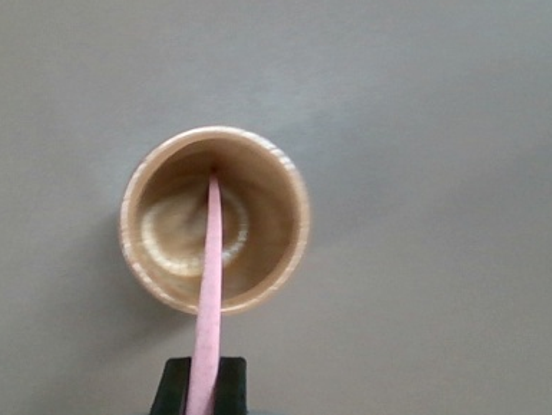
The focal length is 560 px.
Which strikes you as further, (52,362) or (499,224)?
(499,224)

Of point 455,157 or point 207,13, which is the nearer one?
point 207,13

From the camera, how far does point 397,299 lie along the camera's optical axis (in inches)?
14.56

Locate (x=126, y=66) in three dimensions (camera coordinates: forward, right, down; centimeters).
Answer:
(33.9, -9.3, -8.8)

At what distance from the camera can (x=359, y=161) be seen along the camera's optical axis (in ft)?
1.206

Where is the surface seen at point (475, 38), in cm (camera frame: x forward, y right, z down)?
(38.8, 13.8, -11.8)

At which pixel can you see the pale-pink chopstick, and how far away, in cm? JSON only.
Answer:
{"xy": [210, 269], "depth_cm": 20.7}

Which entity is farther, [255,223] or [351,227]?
[351,227]

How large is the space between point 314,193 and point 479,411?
18.2 cm

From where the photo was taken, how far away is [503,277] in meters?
0.385

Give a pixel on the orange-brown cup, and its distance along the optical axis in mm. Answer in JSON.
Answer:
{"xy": [286, 231], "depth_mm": 276}

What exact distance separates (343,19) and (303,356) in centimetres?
22.2

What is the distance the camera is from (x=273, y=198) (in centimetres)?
28.5

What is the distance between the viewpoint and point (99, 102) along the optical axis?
1.099ft

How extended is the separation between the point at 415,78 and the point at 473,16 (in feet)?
0.210

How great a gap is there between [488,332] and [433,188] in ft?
0.336

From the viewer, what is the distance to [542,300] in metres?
0.391

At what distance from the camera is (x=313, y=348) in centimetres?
35.8

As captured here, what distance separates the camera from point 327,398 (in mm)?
359
